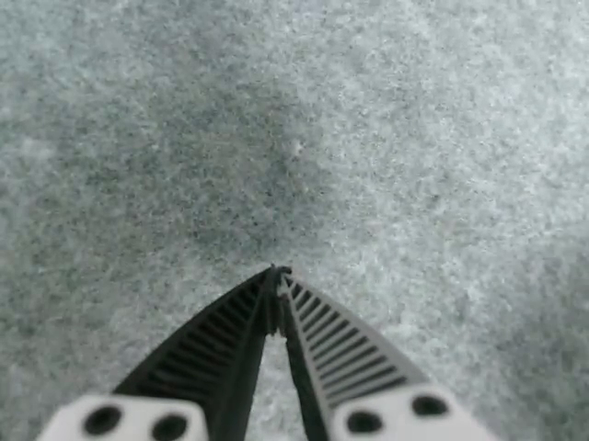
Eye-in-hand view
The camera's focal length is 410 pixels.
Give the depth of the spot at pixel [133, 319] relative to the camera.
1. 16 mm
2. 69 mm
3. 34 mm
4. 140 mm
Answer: 4. 140 mm
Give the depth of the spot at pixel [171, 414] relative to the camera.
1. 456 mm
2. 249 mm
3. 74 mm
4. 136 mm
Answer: 3. 74 mm
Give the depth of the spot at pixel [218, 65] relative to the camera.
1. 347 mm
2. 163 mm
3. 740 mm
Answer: 2. 163 mm
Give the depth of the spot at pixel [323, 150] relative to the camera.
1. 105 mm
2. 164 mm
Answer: 2. 164 mm
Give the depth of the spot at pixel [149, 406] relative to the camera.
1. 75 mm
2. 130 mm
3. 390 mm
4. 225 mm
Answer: 1. 75 mm
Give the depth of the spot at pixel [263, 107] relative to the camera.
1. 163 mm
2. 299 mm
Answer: 1. 163 mm
